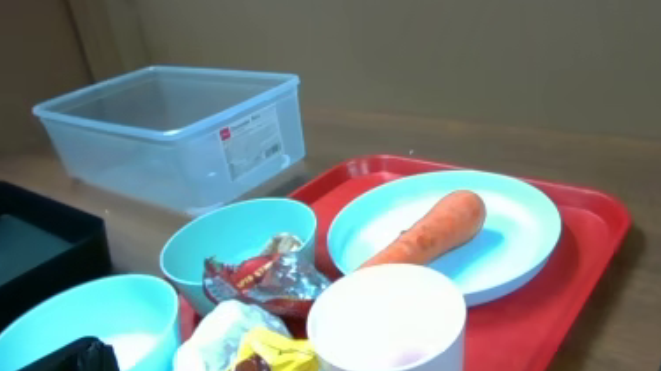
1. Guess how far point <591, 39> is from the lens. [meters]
0.560 m
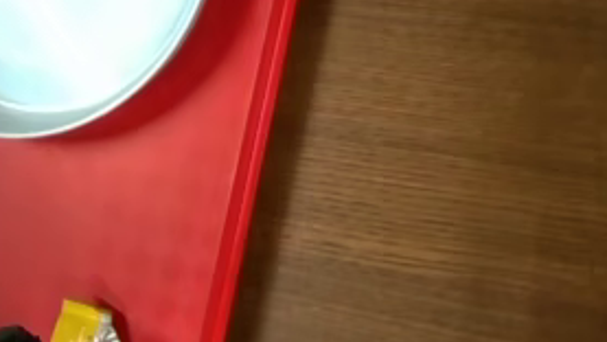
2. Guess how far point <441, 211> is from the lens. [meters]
0.299 m
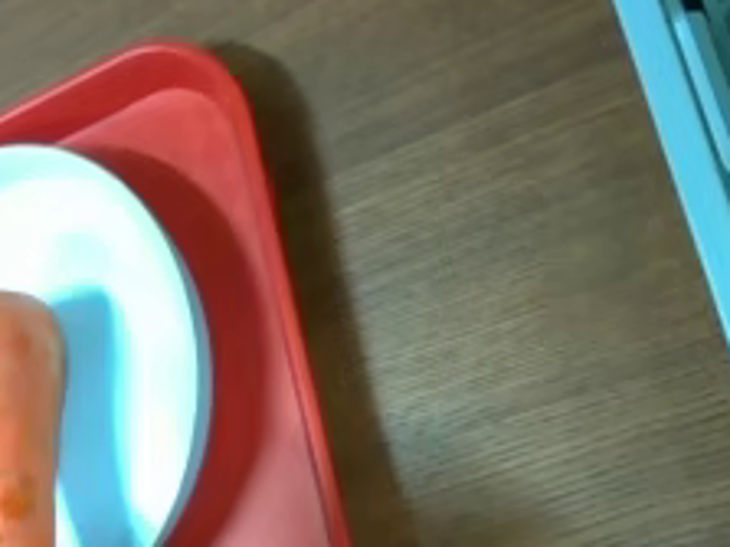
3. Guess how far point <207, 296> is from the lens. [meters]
0.400 m
